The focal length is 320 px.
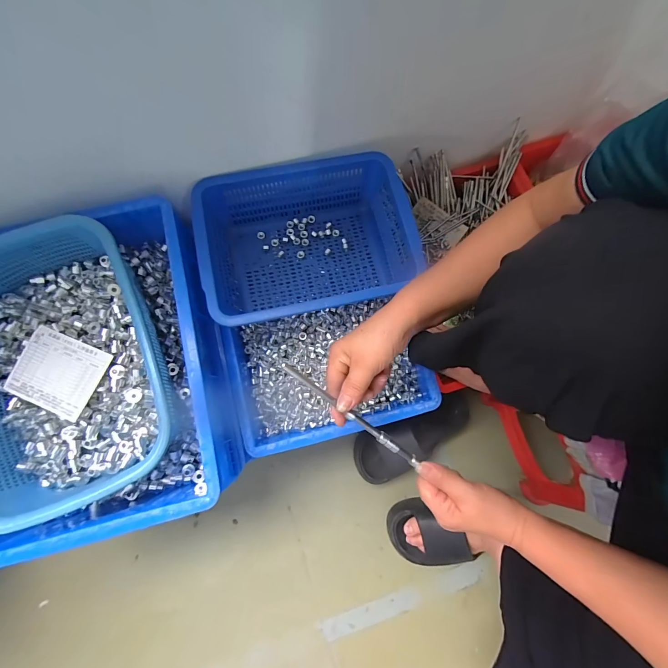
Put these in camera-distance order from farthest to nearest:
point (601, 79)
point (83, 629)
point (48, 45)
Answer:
1. point (83, 629)
2. point (601, 79)
3. point (48, 45)

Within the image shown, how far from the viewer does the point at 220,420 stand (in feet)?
1.509

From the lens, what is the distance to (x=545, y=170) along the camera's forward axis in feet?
2.350

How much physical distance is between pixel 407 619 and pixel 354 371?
23.30 inches

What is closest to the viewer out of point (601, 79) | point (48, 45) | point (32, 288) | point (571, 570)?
point (571, 570)

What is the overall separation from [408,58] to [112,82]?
1.253 ft

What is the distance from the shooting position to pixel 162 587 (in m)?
0.618

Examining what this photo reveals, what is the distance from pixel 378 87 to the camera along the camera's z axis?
0.420 metres

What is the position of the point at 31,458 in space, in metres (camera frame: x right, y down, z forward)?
(-0.387, 0.160, 0.411)

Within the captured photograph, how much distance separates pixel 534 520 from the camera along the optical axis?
1.082 feet

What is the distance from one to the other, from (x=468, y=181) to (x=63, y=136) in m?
0.678

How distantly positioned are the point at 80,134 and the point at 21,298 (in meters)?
0.254

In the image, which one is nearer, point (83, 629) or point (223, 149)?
point (223, 149)

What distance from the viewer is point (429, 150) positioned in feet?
1.902

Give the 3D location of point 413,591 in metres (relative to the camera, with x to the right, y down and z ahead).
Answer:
(0.156, 0.505, 0.629)

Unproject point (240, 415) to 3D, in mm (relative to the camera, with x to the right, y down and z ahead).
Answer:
(-142, 124, 488)

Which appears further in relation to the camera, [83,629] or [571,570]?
[83,629]

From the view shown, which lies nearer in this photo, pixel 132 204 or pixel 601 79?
pixel 132 204

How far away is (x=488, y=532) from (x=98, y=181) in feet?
2.466

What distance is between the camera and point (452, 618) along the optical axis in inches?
24.17

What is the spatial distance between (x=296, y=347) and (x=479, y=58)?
47.0cm

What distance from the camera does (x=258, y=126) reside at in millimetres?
497

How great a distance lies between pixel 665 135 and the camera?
19.7cm
